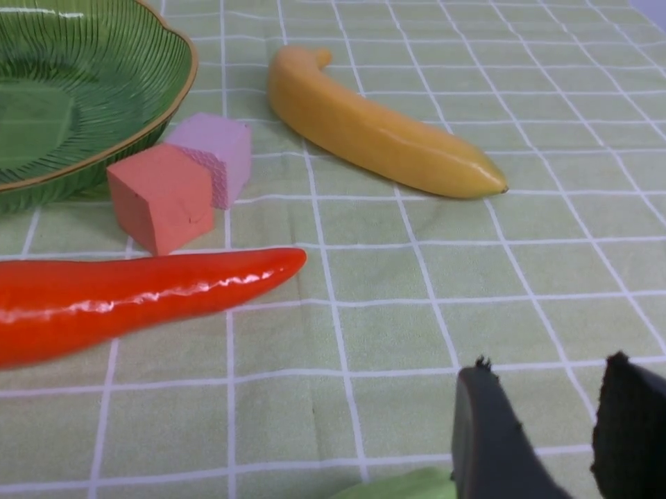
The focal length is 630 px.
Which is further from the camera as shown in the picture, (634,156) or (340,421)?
(634,156)

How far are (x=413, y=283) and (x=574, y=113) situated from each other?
0.19 meters

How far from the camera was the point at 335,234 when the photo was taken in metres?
0.32

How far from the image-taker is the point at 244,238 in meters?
0.31

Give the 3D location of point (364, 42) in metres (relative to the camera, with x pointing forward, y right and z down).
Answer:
(0.473, 0.023, -0.154)

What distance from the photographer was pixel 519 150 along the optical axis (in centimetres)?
38.1

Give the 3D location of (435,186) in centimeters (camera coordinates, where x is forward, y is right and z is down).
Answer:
(34.2, 5.5, -3.4)

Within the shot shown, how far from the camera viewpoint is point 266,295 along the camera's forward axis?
0.935 ft

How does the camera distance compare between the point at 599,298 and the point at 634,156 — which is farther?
the point at 634,156

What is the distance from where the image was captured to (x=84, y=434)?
0.23 meters

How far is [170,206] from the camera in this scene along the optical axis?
287mm

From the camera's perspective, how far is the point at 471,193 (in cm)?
34.0

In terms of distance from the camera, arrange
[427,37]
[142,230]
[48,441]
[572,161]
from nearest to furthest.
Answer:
1. [48,441]
2. [142,230]
3. [572,161]
4. [427,37]

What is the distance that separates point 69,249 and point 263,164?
0.12 m

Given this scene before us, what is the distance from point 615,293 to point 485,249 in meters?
0.06

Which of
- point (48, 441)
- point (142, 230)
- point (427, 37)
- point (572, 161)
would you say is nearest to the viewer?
point (48, 441)

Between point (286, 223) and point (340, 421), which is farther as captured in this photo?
point (286, 223)

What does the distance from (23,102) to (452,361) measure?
31.0 cm

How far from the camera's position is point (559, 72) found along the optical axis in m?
0.45

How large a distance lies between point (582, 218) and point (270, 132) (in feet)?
0.60

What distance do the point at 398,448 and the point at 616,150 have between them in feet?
0.80

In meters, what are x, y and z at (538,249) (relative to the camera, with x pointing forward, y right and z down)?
(0.316, 0.101, 0.000)

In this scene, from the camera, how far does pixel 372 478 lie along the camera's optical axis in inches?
8.76
